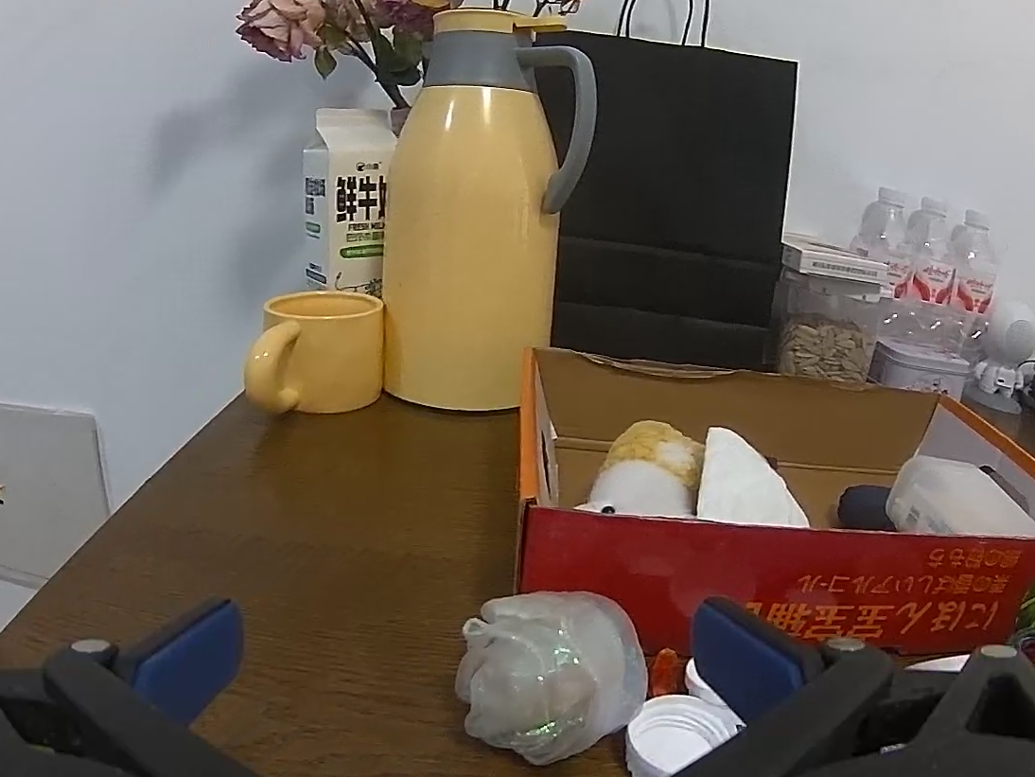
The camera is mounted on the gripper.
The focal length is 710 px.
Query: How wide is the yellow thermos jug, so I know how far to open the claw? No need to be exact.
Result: 13 cm
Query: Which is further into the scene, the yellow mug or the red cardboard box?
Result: the yellow mug
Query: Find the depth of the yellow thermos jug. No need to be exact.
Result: 49 cm
